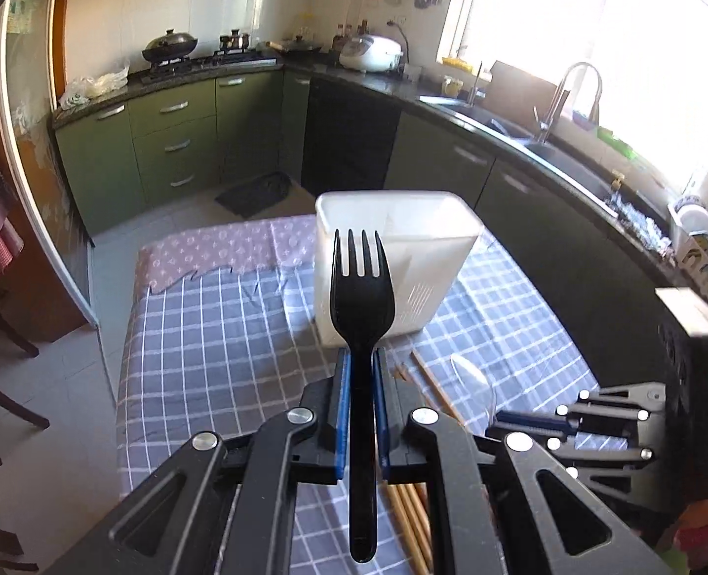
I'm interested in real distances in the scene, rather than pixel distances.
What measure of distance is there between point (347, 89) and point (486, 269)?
3.447ft

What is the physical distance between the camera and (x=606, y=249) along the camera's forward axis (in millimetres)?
606

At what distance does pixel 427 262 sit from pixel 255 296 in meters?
0.22

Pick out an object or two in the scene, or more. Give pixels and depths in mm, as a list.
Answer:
- white plastic two-compartment utensil holder (412, 251): 244 mm
- black plastic fork (361, 300): 129 mm
- white grid (224, 335): 324 mm

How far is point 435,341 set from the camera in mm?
360

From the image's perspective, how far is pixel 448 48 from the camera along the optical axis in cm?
117.5

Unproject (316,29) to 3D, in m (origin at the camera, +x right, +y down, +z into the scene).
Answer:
(-0.268, -1.745, 1.499)

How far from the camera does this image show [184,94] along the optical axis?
1.10 metres

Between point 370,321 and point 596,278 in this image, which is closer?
point 370,321

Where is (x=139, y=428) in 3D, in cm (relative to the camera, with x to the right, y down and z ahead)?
(-22.0, 14.4, 22.9)

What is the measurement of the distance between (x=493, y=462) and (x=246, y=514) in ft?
0.20

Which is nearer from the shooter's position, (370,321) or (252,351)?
(370,321)

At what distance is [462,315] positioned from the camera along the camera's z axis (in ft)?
1.29

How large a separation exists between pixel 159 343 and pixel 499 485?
0.36 metres

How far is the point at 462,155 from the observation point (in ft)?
2.83

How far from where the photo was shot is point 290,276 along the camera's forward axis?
0.40 metres

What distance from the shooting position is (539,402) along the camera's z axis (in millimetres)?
314

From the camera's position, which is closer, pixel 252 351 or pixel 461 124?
pixel 252 351
